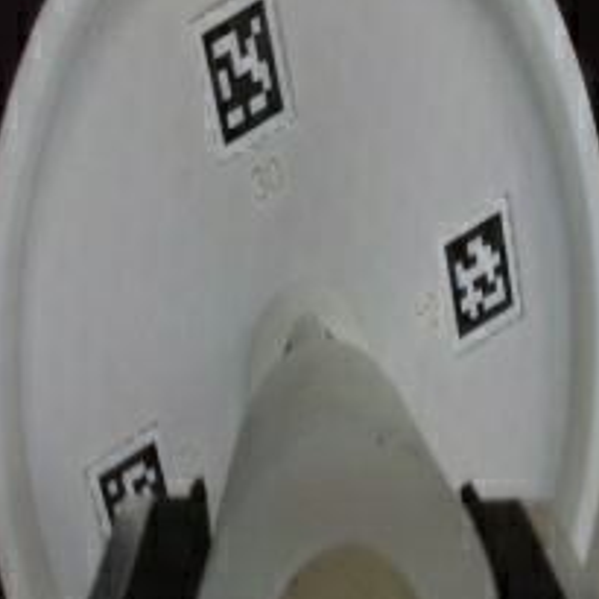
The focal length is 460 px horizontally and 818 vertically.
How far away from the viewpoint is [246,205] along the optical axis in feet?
0.477

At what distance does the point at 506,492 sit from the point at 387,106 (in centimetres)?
8.9

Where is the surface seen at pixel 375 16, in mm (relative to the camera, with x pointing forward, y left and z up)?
(141, -23, 49)

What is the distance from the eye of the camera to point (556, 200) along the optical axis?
0.151 m

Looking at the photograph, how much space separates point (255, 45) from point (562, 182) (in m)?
0.102

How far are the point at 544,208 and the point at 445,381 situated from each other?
0.045 m

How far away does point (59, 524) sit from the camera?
152mm

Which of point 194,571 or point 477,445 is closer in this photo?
point 194,571

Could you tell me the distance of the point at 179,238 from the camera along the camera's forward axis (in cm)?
14.5

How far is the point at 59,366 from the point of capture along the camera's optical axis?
0.146 meters

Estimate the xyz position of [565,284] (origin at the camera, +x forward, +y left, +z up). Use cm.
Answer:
(15.6, -9.0, 0.3)

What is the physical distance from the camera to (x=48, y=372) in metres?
0.146

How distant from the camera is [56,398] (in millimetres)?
147

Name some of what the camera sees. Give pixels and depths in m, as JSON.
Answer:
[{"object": "tagged disc", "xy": [147, 229], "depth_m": 0.143}, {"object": "leg", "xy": [328, 433], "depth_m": 0.070}]

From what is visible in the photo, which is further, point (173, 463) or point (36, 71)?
point (173, 463)

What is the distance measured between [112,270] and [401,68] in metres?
0.097

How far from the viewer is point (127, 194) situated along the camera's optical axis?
0.464 feet

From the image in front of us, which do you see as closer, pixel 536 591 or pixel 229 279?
pixel 536 591
